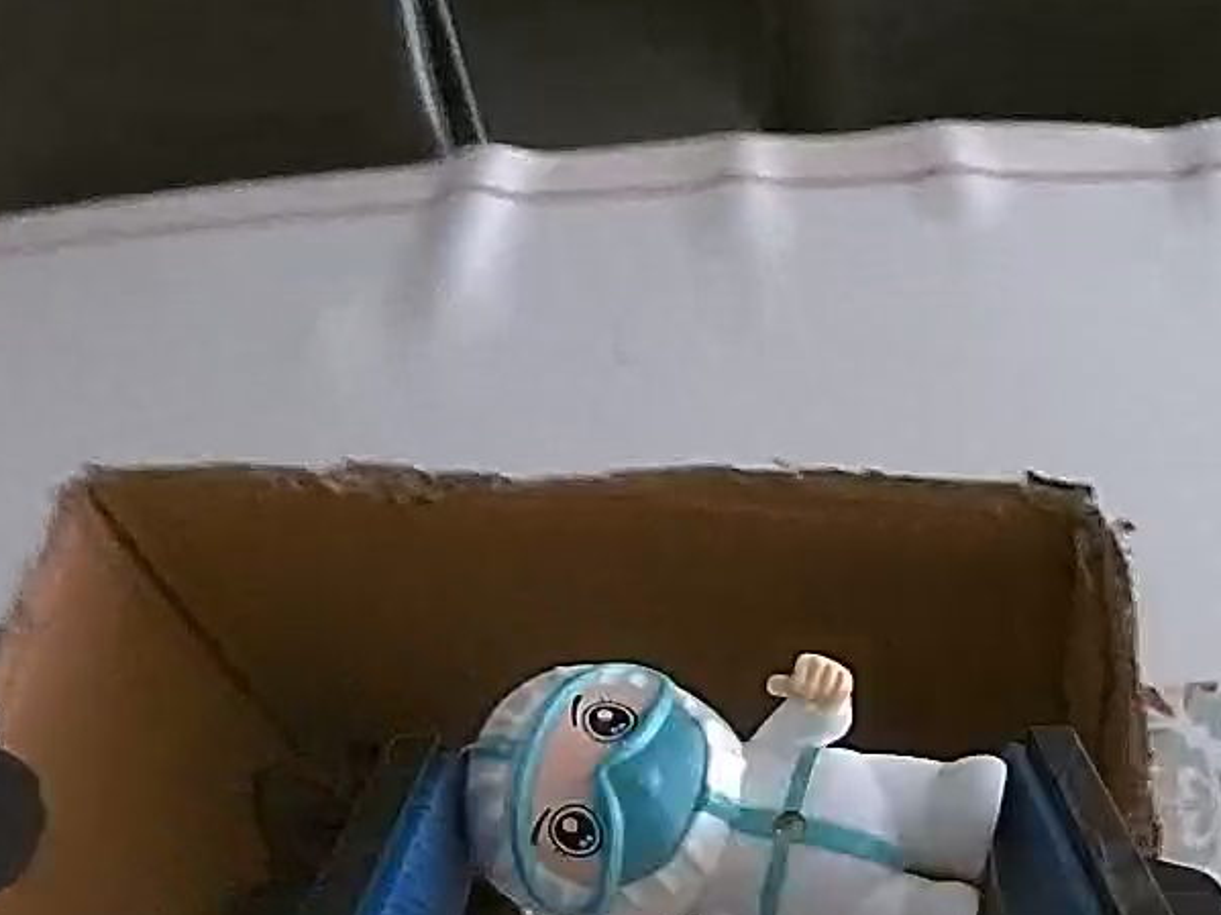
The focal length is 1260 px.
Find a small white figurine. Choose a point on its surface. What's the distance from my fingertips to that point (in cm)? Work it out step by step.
Where the fingertips would meet: at (736, 786), depth ≈ 12.9 cm
Small white figurine: at (622, 805), depth ≈ 10.6 cm
Ahead = object depth − fingertip depth = 10.6 − 12.9 = -2.3 cm
Right of the fingertips ≈ -1.0 cm
Down from the fingertips ≈ -0.5 cm
Straight-line distance = √(ahead² + right² + down²) = √((-2.3)² + (-1.0)² + (-0.5)²) = 2.6 cm
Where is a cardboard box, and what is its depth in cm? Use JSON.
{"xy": [202, 632], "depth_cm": 31.8}
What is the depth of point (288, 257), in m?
0.582
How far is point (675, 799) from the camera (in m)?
0.107
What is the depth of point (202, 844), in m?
0.314
